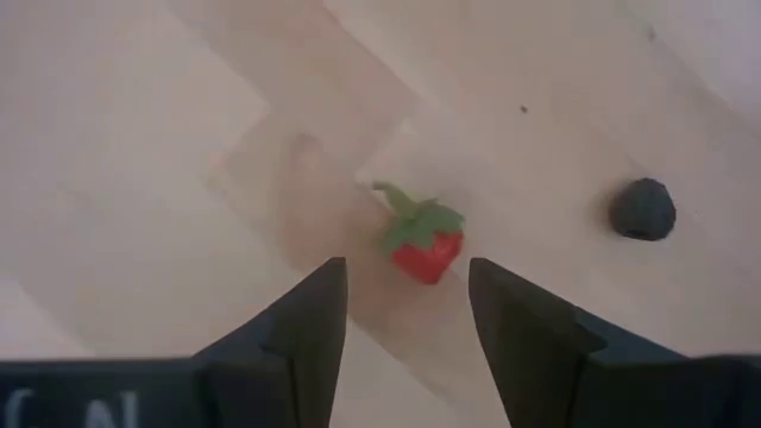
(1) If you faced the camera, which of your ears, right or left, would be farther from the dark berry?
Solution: right
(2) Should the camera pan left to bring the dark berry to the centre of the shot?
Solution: no
